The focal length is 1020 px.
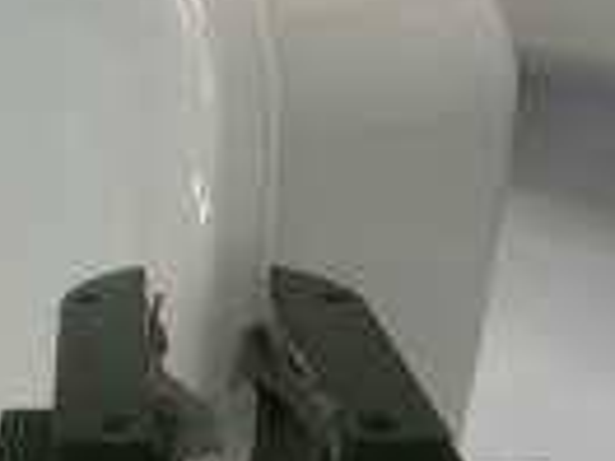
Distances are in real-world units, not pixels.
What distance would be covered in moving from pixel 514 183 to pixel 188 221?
23.8cm

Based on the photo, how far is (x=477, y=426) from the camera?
280mm

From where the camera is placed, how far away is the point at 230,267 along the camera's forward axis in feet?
0.325

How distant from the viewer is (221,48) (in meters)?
0.095

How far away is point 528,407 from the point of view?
10.92 inches

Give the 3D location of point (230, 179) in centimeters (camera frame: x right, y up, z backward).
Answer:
(-0.8, 0.5, -9.7)

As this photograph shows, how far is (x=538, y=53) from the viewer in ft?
1.096

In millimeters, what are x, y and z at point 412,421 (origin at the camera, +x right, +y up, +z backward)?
(7, -14, -77)

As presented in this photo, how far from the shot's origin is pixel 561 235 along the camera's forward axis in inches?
12.04

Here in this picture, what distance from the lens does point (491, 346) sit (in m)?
0.293

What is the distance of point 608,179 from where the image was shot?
310 mm

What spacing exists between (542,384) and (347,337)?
200 millimetres

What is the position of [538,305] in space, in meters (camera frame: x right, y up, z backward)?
(0.062, -0.021, -0.295)

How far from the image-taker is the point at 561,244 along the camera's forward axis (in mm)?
304
